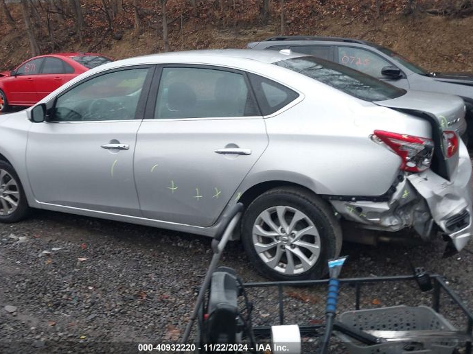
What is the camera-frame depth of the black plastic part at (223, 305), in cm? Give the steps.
Edges: (222, 267), (221, 343)
Actual size parallel to the image plane ≈ 32.7 cm
Size in pixels = sqrt((222 - 221)^2 + (343 - 267)^2) = 76 px
Focal length ≈ 540 px
Depth = focal length * actual size / size in pixels = 540 * 32.7 / 76 = 232.3 cm
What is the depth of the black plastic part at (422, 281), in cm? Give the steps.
Edges: (419, 267), (427, 291)
Actual size parallel to the image plane ≈ 13.9 cm
Size in pixels = sqrt((427 - 419)^2 + (291 - 267)^2) = 25 px
Depth = focal length * actual size / size in pixels = 540 * 13.9 / 25 = 300.2 cm
